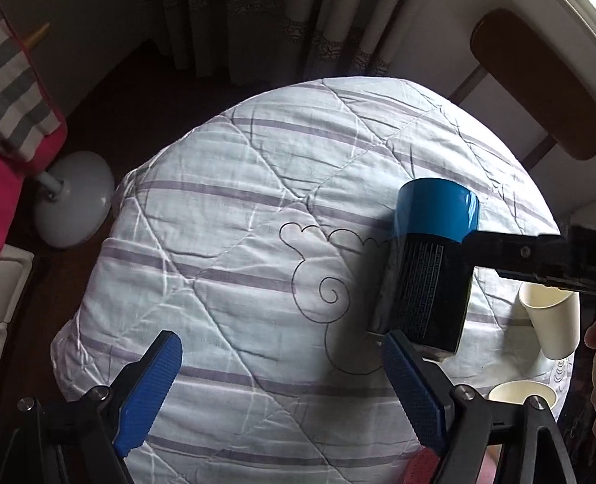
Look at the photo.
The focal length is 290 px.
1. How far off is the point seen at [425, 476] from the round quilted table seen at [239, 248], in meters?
Looks like 0.25 meters.
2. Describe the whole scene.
A gripper with blue pads reaches over a rounded surface covered in a pale, striped quilted cloth. A black container with a blue top stands on the right, with cream-coloured cups near the right edge. Behind it are a curtain, a dark floor and a brown rounded panel on a metal frame.
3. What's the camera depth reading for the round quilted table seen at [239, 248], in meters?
I'd say 0.20 meters.
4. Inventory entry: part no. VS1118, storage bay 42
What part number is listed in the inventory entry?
VS1118
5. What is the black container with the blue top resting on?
It is resting on the pale quilted cloth with grey stripes.
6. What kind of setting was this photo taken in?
It looks like an indoor room with a dark floor and curtains.
